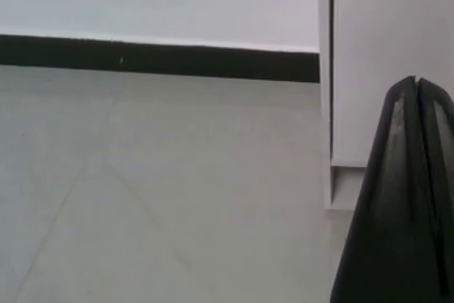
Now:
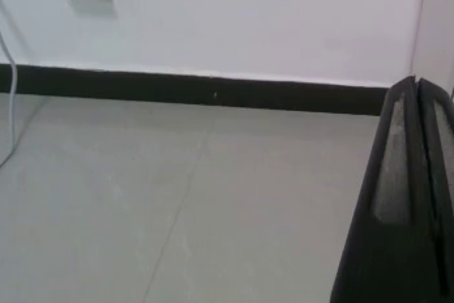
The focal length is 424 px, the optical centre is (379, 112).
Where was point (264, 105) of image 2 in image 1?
[175, 71]
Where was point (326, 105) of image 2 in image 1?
[244, 71]
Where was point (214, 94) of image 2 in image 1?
[118, 60]
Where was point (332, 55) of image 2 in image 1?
[240, 17]
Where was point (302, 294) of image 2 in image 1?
[186, 286]
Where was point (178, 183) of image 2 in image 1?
[69, 160]
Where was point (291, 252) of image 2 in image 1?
[183, 239]
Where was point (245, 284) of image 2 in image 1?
[127, 273]
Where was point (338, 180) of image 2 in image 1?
[247, 158]
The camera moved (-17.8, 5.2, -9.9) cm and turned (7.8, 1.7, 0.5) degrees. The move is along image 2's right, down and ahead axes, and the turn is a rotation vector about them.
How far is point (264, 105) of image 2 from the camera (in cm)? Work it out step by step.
Match in image 1: (175, 71)
Lens distortion: small
Corrected for the turn = (175, 71) rotated by (-7.8, -1.7, -0.5) degrees = (160, 131)
Shift in x = 160 - 264 = -104 px
Pixels from centre = 160 - 379 = -219 px
Depth = (focal length × move right - pixels from centre × move ahead) / shift = (424 × (-17.8) - (-219) × (-9.9)) / (-104) = (-7547.2 - 2168.1) / (-104) = -9715.3 / (-104) = 93.4 cm
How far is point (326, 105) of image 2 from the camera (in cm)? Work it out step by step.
Match in image 1: (244, 71)
Lens distortion: small
Corrected for the turn = (244, 71) rotated by (-7.8, -1.7, -0.5) degrees = (230, 130)
Shift in x = 230 - 326 = -96 px
Pixels from centre = 230 - 379 = -149 px
Depth = (focal length × move right - pixels from centre × move ahead) / shift = (424 × (-17.8) - (-149) × (-9.9)) / (-96) = (-7547.2 - 1475.1) / (-96) = -9022.3 / (-96) = 94.0 cm
